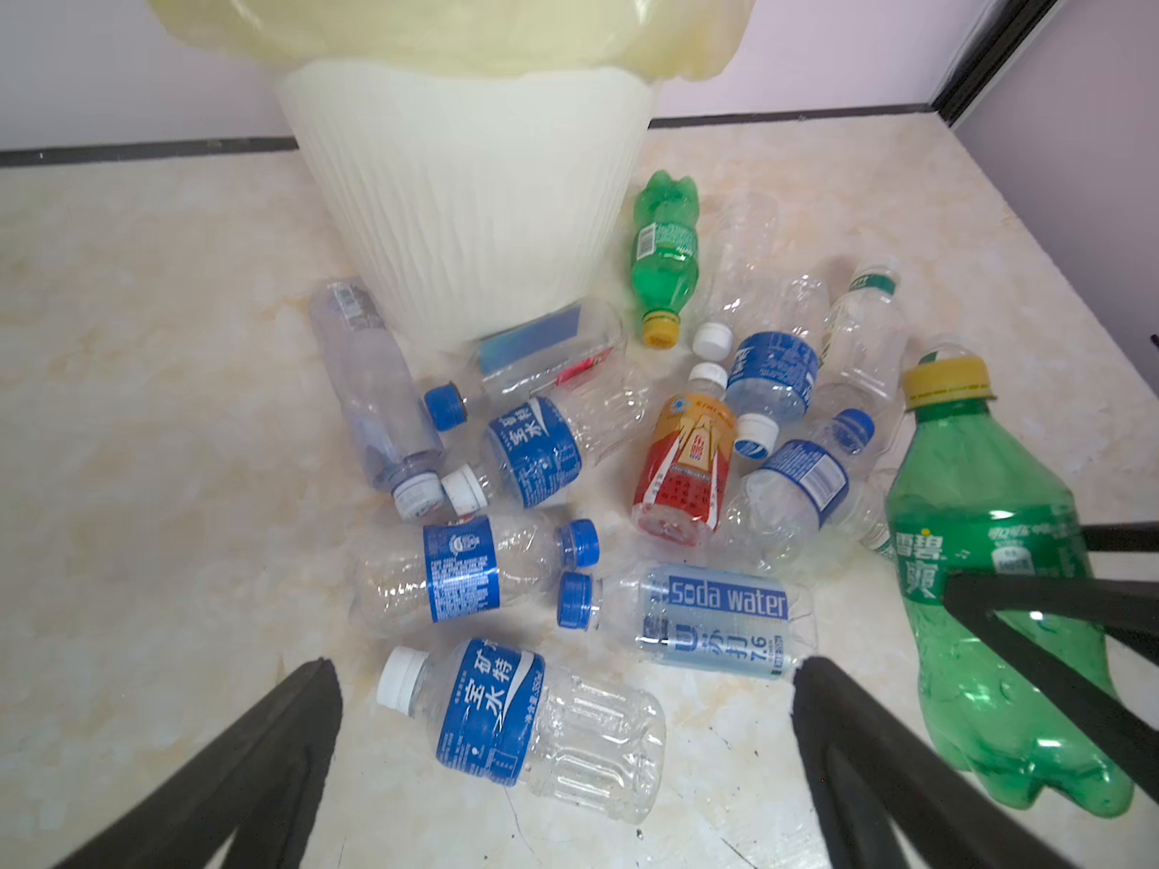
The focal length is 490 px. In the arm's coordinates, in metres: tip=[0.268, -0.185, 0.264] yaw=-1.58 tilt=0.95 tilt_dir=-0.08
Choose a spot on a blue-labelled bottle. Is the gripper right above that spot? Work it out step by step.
Blue-labelled bottle: at (519, 715)
Going straight down, the gripper lands at: (521, 690)
Offset right in the image ≈ 0.000 m
Offset up in the image ≈ -0.011 m
Image right, in the arm's axes = (cos(yaw), sin(yaw)) = (cos(-1.58), sin(-1.58)) = (-0.009, -1.000)
Image up, in the arm's axes = (-sin(yaw), cos(yaw)) = (1.000, -0.009)
Move = offset right × image right + offset up × image up = 0.000 × (-0.009, -1.000) + (-0.011) × (1.000, -0.009) = (-0.011, 0.000) m
Target = tip + move = (0.268, -0.185) + (-0.011, 0.000) = (0.257, -0.185) m
Distance to move = √((-0.011)² + 0.000²) = 0.011 m
Lined up (within 0.02 m)? 0.011 < 0.02, so yes
